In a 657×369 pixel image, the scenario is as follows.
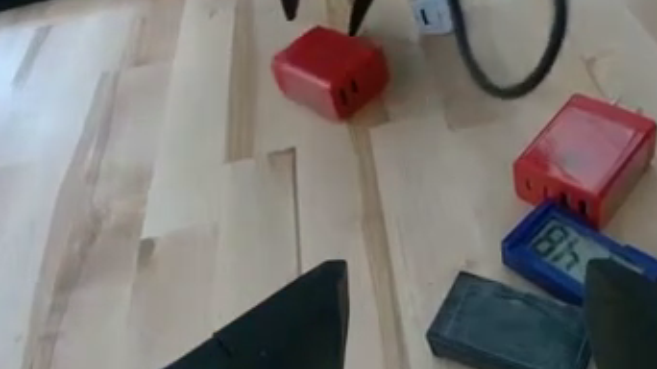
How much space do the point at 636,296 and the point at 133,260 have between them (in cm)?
29.6

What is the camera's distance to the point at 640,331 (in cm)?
8.0

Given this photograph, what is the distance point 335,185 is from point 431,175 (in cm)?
5.2

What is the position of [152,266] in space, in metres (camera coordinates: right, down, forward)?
(-0.088, 0.042, 0.335)

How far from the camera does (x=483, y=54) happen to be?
38.1cm

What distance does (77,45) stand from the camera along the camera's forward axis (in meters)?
0.523

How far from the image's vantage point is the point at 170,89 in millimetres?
445

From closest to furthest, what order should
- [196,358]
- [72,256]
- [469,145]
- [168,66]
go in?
1. [196,358]
2. [469,145]
3. [72,256]
4. [168,66]

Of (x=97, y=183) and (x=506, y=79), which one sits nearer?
(x=506, y=79)

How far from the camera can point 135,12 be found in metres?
0.540

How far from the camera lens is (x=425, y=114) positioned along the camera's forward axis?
0.357 metres

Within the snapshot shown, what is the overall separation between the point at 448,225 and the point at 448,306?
0.057 m

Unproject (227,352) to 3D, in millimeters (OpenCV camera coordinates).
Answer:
(-11, 19, 72)

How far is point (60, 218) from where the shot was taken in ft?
1.250

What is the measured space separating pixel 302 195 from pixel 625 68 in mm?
197

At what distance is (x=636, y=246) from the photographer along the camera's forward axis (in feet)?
0.854

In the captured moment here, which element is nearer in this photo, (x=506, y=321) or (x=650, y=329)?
(x=650, y=329)

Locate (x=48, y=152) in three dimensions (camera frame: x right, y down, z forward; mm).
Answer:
(-179, -21, 431)

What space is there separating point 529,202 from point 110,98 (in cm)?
30.5

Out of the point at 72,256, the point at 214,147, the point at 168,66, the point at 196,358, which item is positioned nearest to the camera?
the point at 196,358

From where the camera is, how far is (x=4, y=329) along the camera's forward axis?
0.334m

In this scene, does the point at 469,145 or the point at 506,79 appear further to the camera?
the point at 506,79

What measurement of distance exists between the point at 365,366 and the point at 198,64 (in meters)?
0.275
